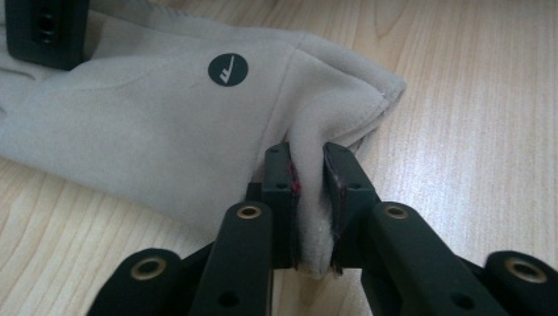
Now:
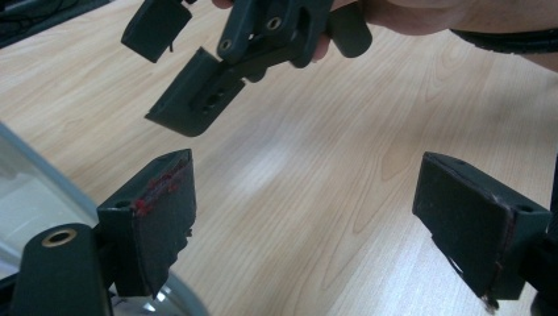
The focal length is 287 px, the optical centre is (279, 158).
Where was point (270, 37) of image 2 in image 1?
moved
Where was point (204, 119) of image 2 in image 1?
moved
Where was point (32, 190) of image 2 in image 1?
out of view
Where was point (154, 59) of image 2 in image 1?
moved
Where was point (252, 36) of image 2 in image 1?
moved
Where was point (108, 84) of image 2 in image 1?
out of view
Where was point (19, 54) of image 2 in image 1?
out of view
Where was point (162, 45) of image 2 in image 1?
moved
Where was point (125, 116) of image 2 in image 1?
out of view
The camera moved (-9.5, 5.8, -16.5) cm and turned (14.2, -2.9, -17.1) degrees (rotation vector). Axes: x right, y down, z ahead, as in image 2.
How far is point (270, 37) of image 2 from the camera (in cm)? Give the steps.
In image 1: it moved, so can't triangulate
Depth by eye: about 9.9 cm
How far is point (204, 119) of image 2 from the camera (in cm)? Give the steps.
In image 1: it moved, so can't triangulate
Depth by eye: about 12.8 cm
